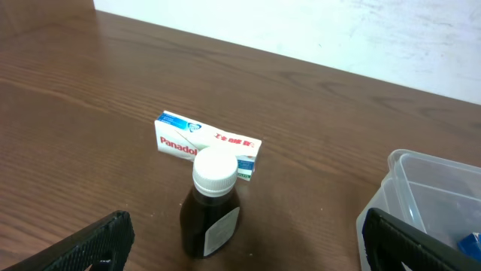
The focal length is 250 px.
the brown bottle left/right of gripper ... Left.
approach-axis distance from fingertips to the brown bottle ... 6.1 cm.
